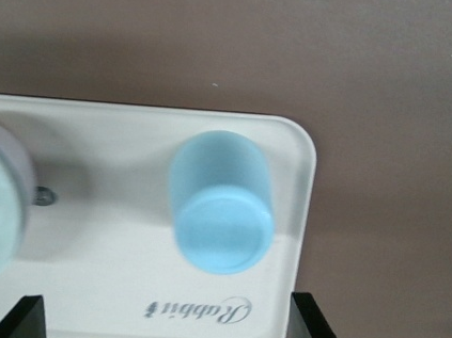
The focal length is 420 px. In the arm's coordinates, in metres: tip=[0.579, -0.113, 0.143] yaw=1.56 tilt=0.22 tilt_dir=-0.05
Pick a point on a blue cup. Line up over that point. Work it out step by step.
Blue cup: pixel (219, 178)
Where the gripper would land: (177, 218)
Error right in the picture ~ 0.024 m
Error up in the picture ~ 0.017 m
Picture right, in the arm's axes = (cos(yaw), sin(yaw)) = (cos(1.56), sin(1.56)) = (0.011, 1.000)
Picture up, in the arm's axes = (-sin(yaw), cos(yaw)) = (-1.000, 0.011)
Move = error right * picture right + error up * picture up = 0.024 * (0.011, 1.000) + 0.017 * (-1.000, 0.011) = (-0.017, 0.024) m
Goal = tip + move = (0.579, -0.113) + (-0.017, 0.024) = (0.562, -0.089) m
Distance to move = sqrt((-0.017)**2 + 0.024**2) = 0.029 m
Already lined up (within 0.02 m)? 0.029 >= 0.02, so no
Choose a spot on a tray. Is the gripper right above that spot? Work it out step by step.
Tray: pixel (126, 301)
Where the gripper would land: (177, 218)
Error right in the picture ~ -0.051 m
Error up in the picture ~ -0.119 m
Picture right, in the arm's axes = (cos(yaw), sin(yaw)) = (cos(1.56), sin(1.56)) = (0.011, 1.000)
Picture up, in the arm's axes = (-sin(yaw), cos(yaw)) = (-1.000, 0.011)
Move = error right * picture right + error up * picture up = -0.051 * (0.011, 1.000) + (-0.119) * (-1.000, 0.011) = (0.118, -0.052) m
Goal = tip + move = (0.579, -0.113) + (0.118, -0.052) = (0.697, -0.165) m
Distance to move = sqrt(0.118**2 + (-0.052)**2) = 0.129 m
Lined up (within 0.02 m)? 0.129 >= 0.02, so no
